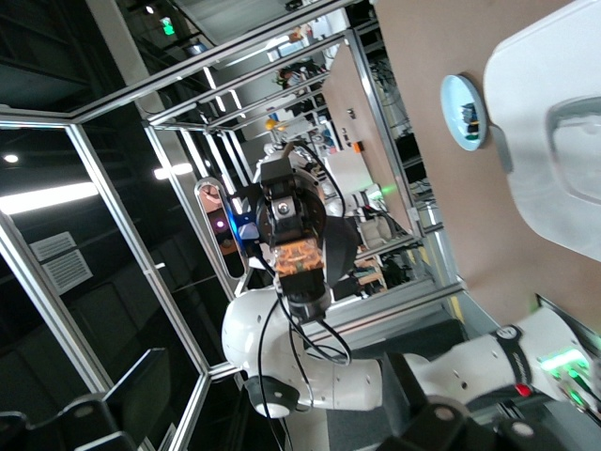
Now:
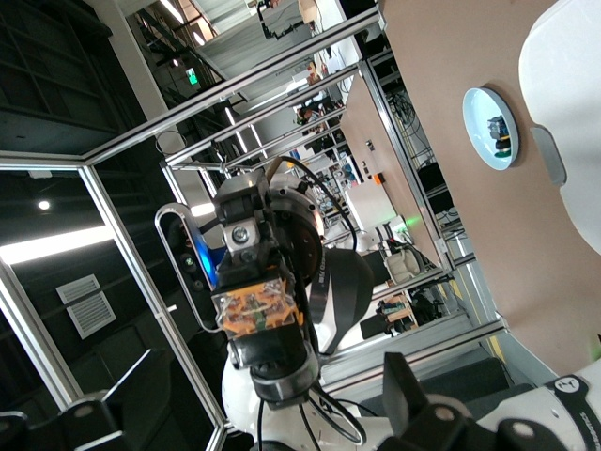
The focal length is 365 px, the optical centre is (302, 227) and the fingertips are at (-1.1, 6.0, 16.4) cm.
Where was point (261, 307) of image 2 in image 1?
[301, 256]
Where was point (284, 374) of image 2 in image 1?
[311, 300]
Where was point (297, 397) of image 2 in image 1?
[317, 316]
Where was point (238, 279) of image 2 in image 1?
[287, 238]
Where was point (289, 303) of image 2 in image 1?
[319, 254]
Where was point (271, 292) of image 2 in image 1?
[308, 247]
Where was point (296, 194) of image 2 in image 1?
[304, 173]
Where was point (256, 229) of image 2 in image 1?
[293, 204]
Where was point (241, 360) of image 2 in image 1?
[282, 290]
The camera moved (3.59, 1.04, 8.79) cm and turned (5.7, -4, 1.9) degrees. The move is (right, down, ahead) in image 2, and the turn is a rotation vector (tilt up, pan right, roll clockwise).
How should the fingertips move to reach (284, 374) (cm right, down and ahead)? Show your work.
Match in image 1: (311, 300)
Lens distortion: small
With the camera's turn undone = (311, 300) rotated by (-5.7, 4, -1.9) degrees = (340, 338)
Disparity in x = 340 − 284 = 56 px
Pixels from centre = 340 − 302 = 38 px
Depth = (focal length × move right − pixels from centre × move ahead) / disparity = (365 × 3.59 − 38 × 8.79) / 56 = (1310.35 − 334.02) / 56 = 976.33 / 56 = 17.4 cm
Right of the camera = (x − centre x) × depth / focal length = (284 − 302) × 17.4 / 365 = -0.9 cm
Down from the camera = (y − centre y) × depth / focal length = (374 − 227) × 17.4 / 365 = 7.0 cm
From the fingertips = (right, down, depth) − fingertips = (-0.9, 7.0, 17.4) − (-1.1, 6.0, 16.4) = (0.2, 1.0, 1.0) cm
Would closing now pinch that exact spot? maybe
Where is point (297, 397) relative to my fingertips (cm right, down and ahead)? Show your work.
Match in image 1: (317, 316)
Lens distortion: small
With the camera's turn undone = (317, 316) rotated by (-5.7, 4, -1.9) degrees = (347, 355)
Disparity in x = 347 − 297 = 50 px
Pixels from centre = 347 − 302 = 45 px
Depth = (focal length × move right − pixels from centre × move ahead) / disparity = (365 × 3.59 − 45 × 8.79) / 50 = (1310.35 − 395.55) / 50 = 914.8 / 50 = 18.3 cm
Right of the camera = (x − centre x) × depth / focal length = (297 − 302) × 18.3 / 365 = -0.3 cm
Down from the camera = (y − centre y) × depth / focal length = (397 − 227) × 18.3 / 365 = 8.5 cm
From the fingertips = (right, down, depth) − fingertips = (-0.3, 8.5, 18.3) − (-1.1, 6.0, 16.4) = (0.8, 2.5, 1.9) cm
Would closing now pinch that exact spot? no
